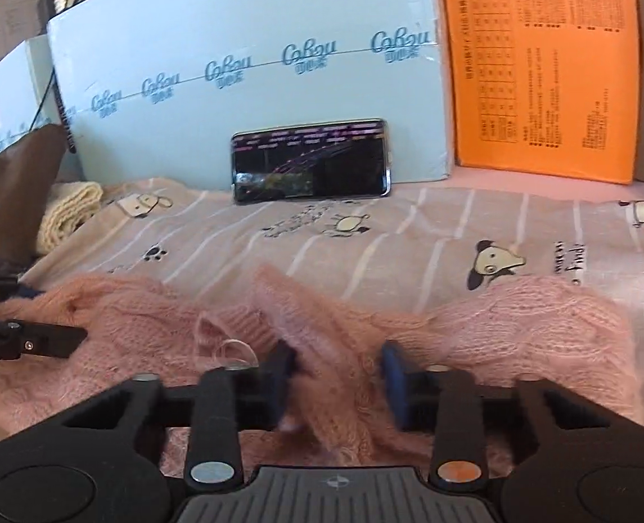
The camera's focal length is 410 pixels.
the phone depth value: 395 mm.
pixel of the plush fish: Not visible.
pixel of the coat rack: No coat rack in this image.
